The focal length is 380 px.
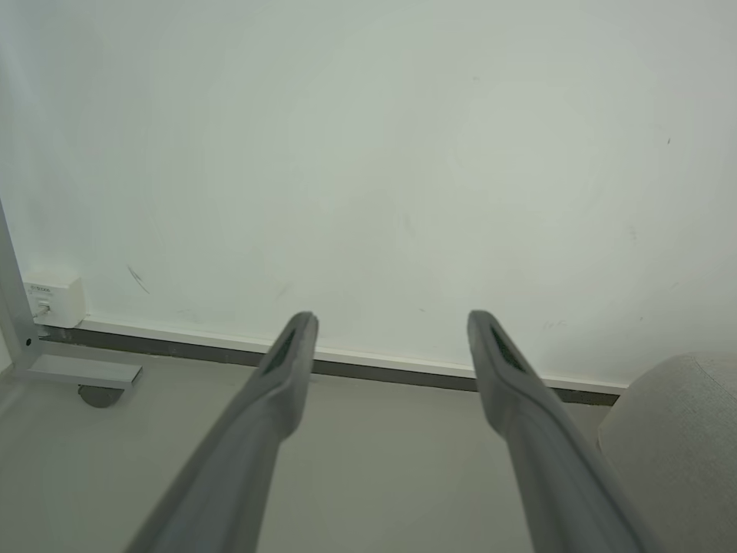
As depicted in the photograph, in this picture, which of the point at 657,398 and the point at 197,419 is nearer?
the point at 657,398

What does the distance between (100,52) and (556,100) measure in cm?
68.2

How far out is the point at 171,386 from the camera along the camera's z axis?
28.10 inches

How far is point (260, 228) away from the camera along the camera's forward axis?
0.67m

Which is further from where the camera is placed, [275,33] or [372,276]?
[372,276]

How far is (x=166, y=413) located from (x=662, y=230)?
0.98 metres

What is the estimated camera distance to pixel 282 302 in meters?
0.73

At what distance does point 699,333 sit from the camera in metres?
0.80

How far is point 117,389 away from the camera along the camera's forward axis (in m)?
0.64

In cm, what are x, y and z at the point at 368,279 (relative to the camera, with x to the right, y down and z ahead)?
(0.2, 0.7, 71.7)

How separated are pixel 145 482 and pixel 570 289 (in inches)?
32.31

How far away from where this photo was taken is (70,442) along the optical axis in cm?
57.6

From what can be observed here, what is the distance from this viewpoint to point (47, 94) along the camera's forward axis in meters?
0.56

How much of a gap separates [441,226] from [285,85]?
1.106ft

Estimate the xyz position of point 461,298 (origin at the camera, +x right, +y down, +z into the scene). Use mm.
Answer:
(187, 45, 742)

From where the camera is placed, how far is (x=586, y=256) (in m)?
0.70

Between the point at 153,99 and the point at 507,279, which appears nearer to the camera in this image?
the point at 153,99

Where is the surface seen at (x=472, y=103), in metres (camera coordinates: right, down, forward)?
(0.162, -0.269, 0.582)

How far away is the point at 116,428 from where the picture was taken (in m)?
0.61

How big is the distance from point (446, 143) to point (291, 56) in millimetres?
265

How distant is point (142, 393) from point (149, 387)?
0.056 feet
